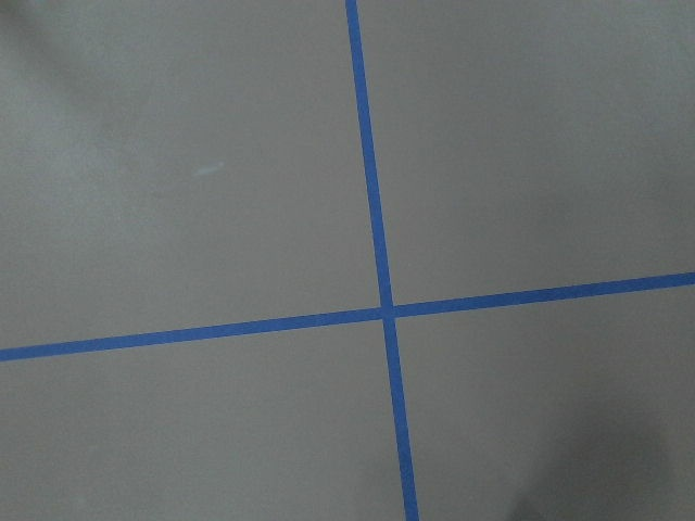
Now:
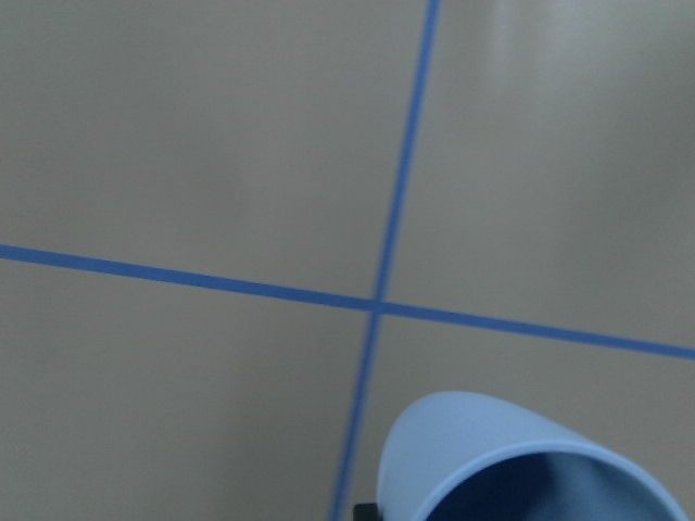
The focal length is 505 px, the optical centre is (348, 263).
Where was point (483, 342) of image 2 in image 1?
out of view
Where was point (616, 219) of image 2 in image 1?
out of view
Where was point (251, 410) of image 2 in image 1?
out of view
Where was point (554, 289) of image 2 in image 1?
out of view
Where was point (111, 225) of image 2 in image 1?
[566, 264]
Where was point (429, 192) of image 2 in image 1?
out of view
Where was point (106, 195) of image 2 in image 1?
[555, 240]
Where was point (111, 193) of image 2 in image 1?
[558, 237]
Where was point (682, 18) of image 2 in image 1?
out of view
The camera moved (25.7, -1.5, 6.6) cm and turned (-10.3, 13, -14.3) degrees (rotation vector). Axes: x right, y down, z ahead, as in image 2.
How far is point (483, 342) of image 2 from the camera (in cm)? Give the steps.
Match in image 1: out of view, so can't triangulate
Depth by eye ≈ 42.1 cm
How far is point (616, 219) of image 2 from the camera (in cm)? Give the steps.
Match in image 1: out of view, so can't triangulate
Depth by eye ≈ 44.0 cm
